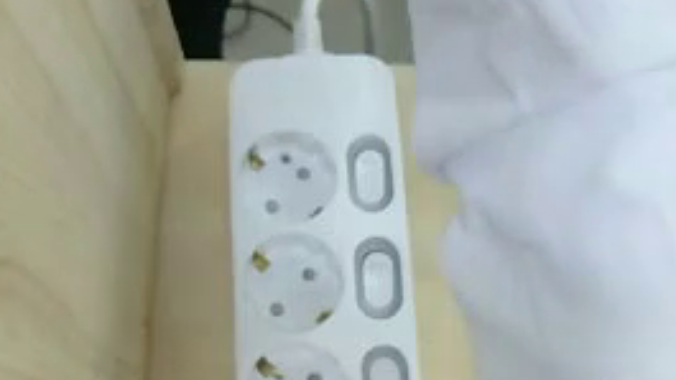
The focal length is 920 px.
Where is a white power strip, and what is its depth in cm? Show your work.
Position in the image: (330, 281)
Opposite edges: (231, 242), (409, 231)
Apparent size = √((409 - 231)² + (242 - 231)²) = 178 px
True size ≈ 6.9 cm
Distance = focal length × true size / apparent size = 920 × 6.9 / 178 = 35.7 cm
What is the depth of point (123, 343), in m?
0.330
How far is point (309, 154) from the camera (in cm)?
36.6
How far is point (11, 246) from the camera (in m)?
0.200
